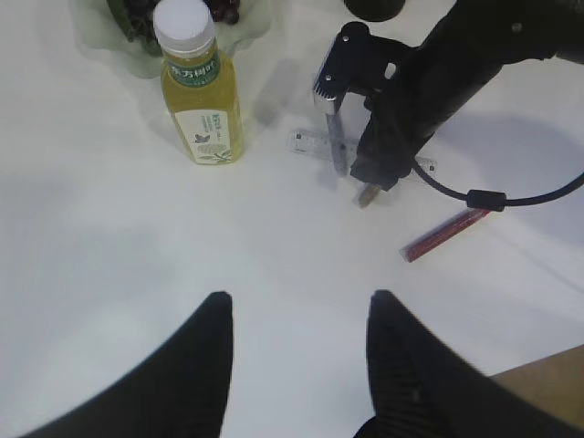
required lateral move for the red glue pen seen at (445, 234) = right
depth of the red glue pen seen at (445, 234) (inches) = 18.7
